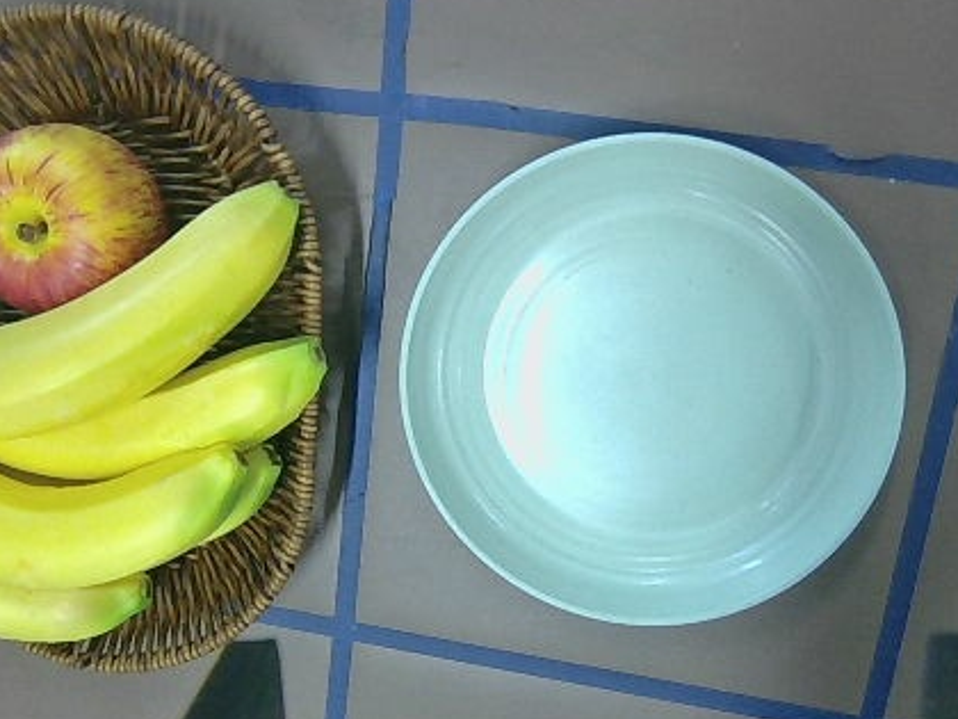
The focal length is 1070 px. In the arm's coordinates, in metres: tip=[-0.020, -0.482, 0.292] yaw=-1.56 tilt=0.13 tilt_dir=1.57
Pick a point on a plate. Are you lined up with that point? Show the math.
Plate: pixel (655, 368)
Going straight down, the gripper lands at: (658, 354)
Error right in the image ≈ -0.001 m
Error up in the image ≈ -0.006 m
Image right, in the arm's axes = (cos(yaw), sin(yaw)) = (cos(-1.56), sin(-1.56)) = (0.011, -1.000)
Image up, in the arm's axes = (-sin(yaw), cos(yaw)) = (1.000, 0.011)
Move = error right * image right + error up * image up = -0.001 * (0.011, -1.000) + (-0.006) * (1.000, 0.011) = (-0.006, 0.001) m
Target = tip + move = (-0.020, -0.482) + (-0.006, 0.001) = (-0.026, -0.481) m
Distance to move = sqrt((-0.006)^2 + 0.001^2) = 0.006 m
Lined up (within 0.02 m)? 0.006 < 0.02, so yes
